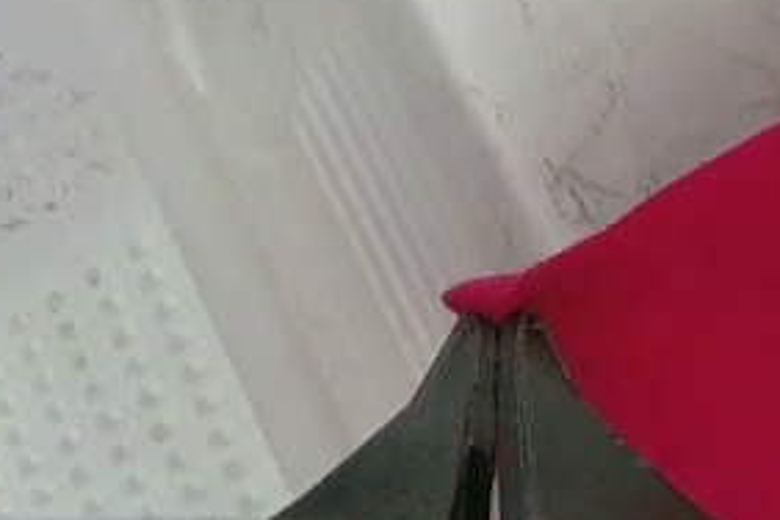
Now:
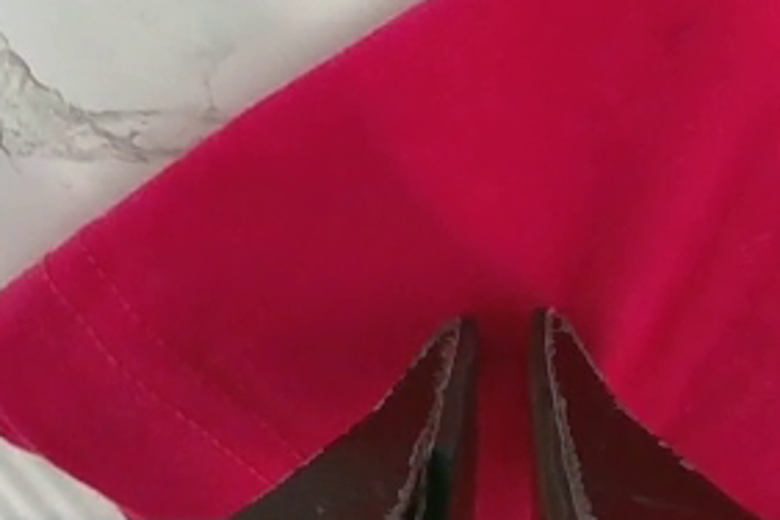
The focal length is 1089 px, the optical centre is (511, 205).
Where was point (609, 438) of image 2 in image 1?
on the gripper
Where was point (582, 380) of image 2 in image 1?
on the gripper
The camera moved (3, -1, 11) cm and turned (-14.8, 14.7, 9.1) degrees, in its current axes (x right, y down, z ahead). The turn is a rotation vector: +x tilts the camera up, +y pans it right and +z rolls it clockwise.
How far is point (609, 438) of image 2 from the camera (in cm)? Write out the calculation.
Match in image 1: it moves with the camera, so can't triangulate
Depth by eye: about 10.0 cm
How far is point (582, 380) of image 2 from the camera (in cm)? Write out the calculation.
Match in image 1: it moves with the camera, so can't triangulate
Depth by eye: about 11.8 cm
